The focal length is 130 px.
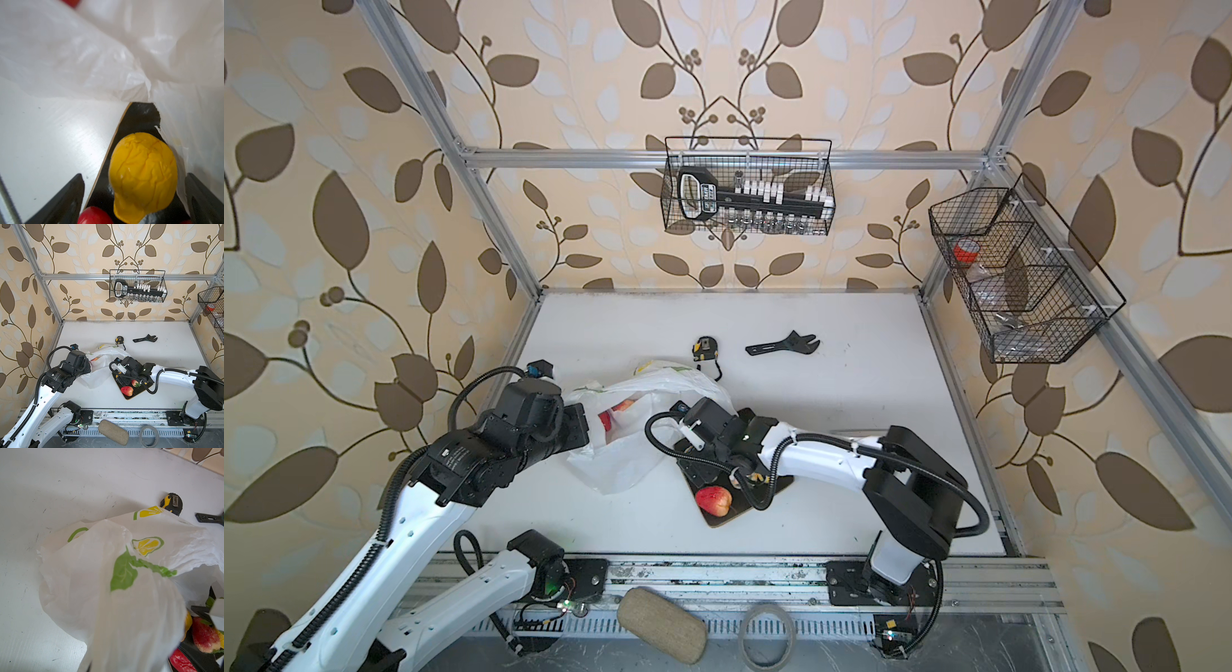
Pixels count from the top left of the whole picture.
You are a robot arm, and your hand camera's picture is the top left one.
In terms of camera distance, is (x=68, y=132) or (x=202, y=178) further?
(x=68, y=132)

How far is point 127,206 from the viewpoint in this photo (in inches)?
4.00

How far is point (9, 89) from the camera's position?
0.22 metres

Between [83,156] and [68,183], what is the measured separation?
9.1 centimetres

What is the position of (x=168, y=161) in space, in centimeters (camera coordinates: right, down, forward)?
(4.7, 3.9, 9.9)

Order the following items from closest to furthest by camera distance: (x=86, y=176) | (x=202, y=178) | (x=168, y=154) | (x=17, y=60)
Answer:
1. (x=168, y=154)
2. (x=202, y=178)
3. (x=86, y=176)
4. (x=17, y=60)

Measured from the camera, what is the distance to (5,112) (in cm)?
21.4

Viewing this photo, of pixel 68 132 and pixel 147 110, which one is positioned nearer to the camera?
pixel 147 110

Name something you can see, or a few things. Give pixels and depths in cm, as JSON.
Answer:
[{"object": "yellow fruit", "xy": [142, 170], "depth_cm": 9.5}]

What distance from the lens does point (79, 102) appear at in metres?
0.19

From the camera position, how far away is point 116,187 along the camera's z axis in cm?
10.2

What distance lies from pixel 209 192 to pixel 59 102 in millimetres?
190

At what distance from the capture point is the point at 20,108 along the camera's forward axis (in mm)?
208

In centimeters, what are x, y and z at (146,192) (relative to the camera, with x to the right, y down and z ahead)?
(2.6, 5.6, 9.1)

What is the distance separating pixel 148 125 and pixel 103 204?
0.10 metres

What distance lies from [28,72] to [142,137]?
195 millimetres

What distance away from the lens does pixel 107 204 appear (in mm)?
147

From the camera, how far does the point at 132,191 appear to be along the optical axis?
0.09 m
